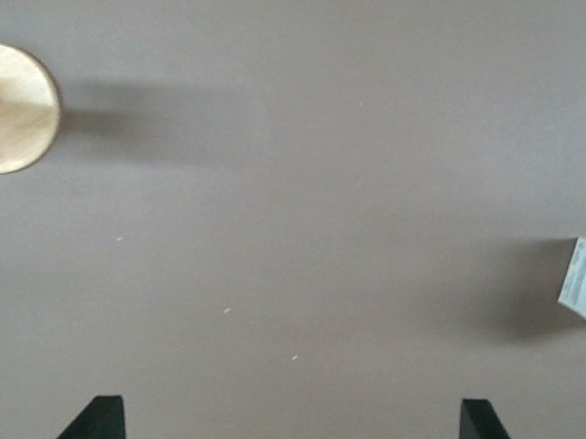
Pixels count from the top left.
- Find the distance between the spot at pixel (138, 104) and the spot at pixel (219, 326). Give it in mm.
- I'd say 237 mm.
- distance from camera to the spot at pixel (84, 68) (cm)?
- Approximately 56.8 cm.
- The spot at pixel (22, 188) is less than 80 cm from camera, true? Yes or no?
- Yes
